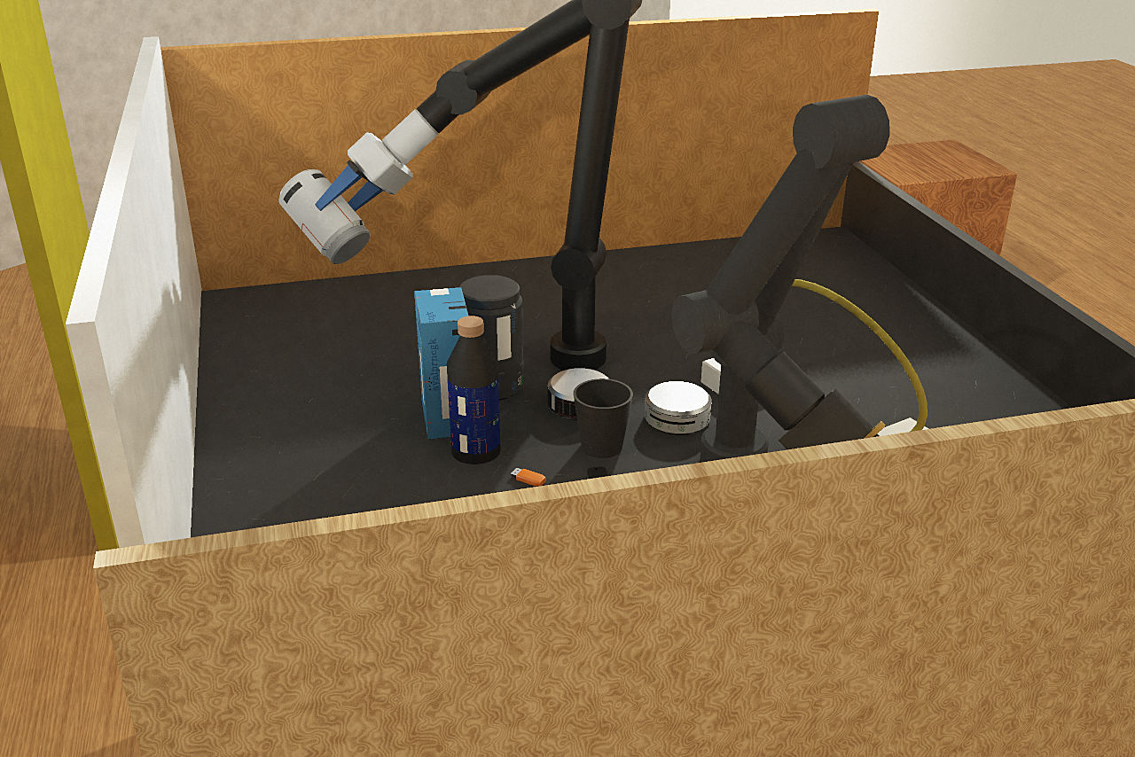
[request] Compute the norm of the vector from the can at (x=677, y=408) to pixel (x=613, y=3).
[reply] 0.5 metres
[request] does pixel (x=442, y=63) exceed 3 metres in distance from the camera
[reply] nope
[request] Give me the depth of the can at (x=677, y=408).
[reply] 1.4 metres
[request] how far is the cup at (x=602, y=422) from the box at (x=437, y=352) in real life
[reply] 0.2 metres
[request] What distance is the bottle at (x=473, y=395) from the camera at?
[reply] 1.3 metres
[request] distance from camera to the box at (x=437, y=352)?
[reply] 1.4 metres
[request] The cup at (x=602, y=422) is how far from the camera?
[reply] 1.4 metres
